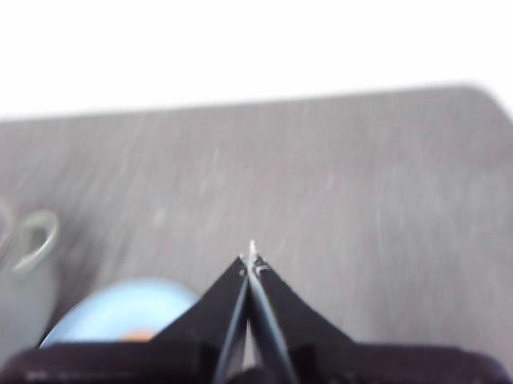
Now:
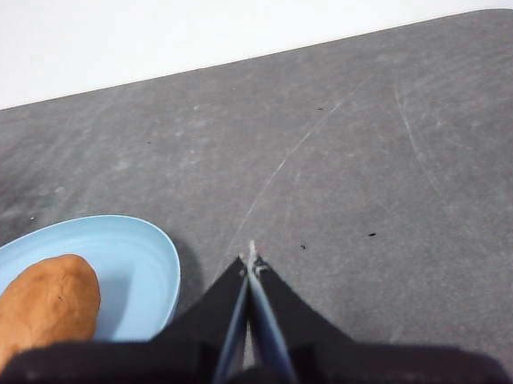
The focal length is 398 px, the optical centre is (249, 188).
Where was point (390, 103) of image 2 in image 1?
[370, 192]
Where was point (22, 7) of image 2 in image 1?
[61, 36]
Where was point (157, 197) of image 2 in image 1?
[189, 261]
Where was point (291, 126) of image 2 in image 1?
[293, 200]
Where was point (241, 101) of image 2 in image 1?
[253, 158]
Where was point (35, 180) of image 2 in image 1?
[87, 222]
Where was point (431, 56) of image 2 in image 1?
[411, 139]
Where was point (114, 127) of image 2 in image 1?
[145, 169]
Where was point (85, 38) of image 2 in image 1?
[116, 68]
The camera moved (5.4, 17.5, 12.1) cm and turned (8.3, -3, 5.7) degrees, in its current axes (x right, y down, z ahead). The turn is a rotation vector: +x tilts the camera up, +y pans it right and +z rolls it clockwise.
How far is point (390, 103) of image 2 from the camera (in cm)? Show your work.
In image 1: (370, 192)
Lens distortion: small
Without the rotation = (370, 192) rotated by (-8.3, 3, -5.7) degrees = (397, 237)
Shift in y = 237 - 103 = 134 px
Pixels from centre = 237 - 188 = 49 px
Depth = (focal length × move down - pixels from centre × move ahead) / shift = (398 × 17.5 - 49 × 12.1) / 134 = (6965 - 592.9) / 134 = 6372.1 / 134 = 47.6 cm
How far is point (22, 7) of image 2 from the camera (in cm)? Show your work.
In image 1: (61, 36)
Lens distortion: small
Without the rotation = (61, 36) rotated by (-8.3, 3, -5.7) degrees = (82, 118)
Shift in y = 118 - 7 = 111 px
Pixels from centre = 118 - 188 = -70 px
Depth = (focal length × move down - pixels from centre × move ahead) / shift = (398 × 17.5 - (-70) × 12.1) / 111 = (6965 - (-847)) / 111 = 7812 / 111 = 70.4 cm
